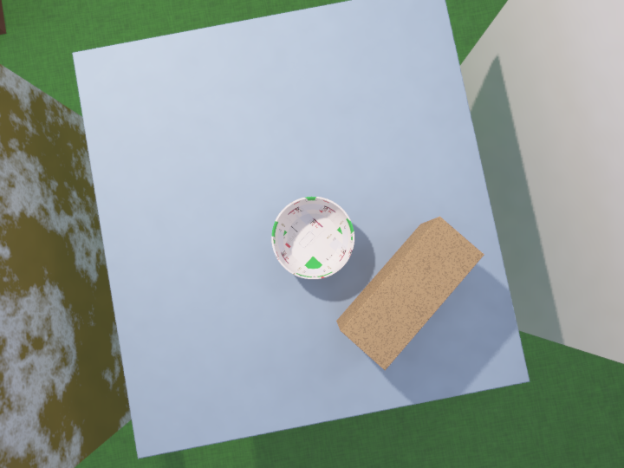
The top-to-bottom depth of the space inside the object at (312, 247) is 48 mm.
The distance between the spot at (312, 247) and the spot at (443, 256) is 231 mm.
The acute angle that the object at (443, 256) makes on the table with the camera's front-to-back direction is 45 deg.
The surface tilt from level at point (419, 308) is 0 deg.
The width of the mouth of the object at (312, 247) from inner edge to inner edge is 133 mm.
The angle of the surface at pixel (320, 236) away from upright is 90 deg.
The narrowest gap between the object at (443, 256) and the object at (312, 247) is 57 mm.
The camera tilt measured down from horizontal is 86 deg.
